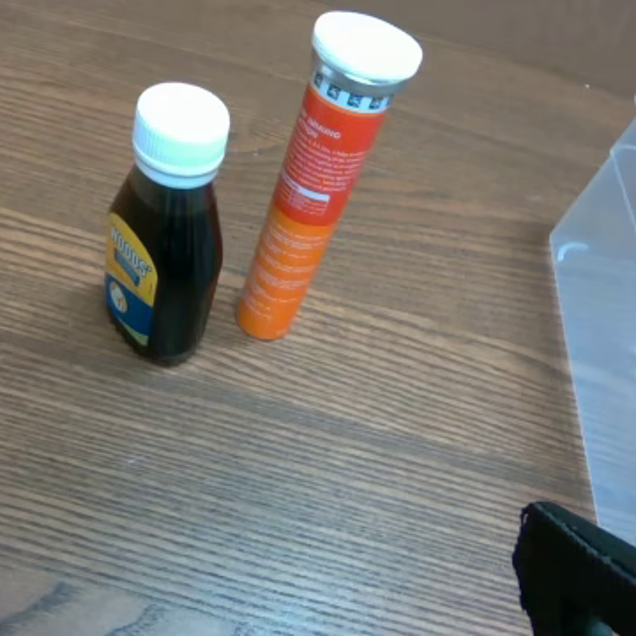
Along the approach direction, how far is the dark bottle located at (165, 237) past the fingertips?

approximately 0.120 m

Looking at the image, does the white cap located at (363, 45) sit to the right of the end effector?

yep

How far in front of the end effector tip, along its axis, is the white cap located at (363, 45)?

approximately 0.119 m

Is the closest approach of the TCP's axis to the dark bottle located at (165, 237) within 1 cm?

nope

